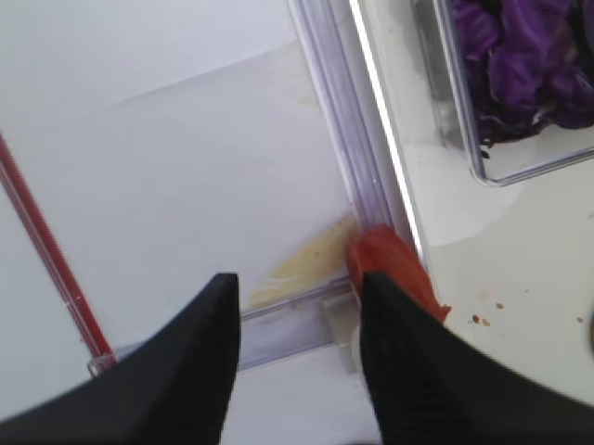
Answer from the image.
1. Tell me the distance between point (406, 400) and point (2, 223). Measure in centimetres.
23.1
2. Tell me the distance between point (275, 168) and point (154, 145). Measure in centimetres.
6.1
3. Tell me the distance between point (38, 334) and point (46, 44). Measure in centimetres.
15.5
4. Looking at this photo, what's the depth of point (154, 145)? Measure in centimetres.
22.7
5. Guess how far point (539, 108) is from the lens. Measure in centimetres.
20.5
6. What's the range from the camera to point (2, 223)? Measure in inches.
9.2
